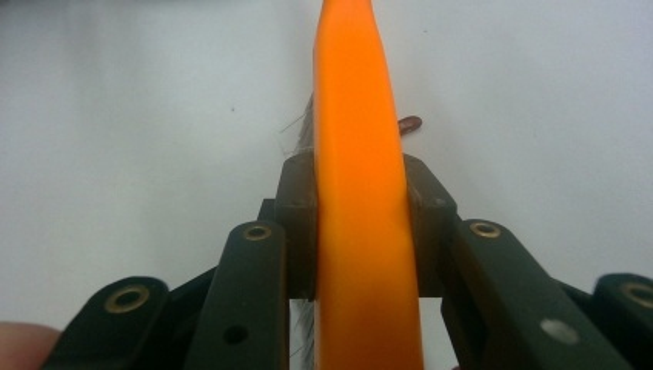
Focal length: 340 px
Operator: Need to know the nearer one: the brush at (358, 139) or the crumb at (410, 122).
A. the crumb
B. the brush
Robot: B.
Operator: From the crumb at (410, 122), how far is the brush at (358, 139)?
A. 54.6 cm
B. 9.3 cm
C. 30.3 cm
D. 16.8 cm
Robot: B.
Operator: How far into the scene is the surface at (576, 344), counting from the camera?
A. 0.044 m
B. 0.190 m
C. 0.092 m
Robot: A.
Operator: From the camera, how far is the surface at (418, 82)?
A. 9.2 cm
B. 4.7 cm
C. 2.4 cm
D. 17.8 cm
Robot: D.
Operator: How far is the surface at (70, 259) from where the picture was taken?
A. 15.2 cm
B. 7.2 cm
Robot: A.
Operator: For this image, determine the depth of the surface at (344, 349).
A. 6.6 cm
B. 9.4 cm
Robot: A.
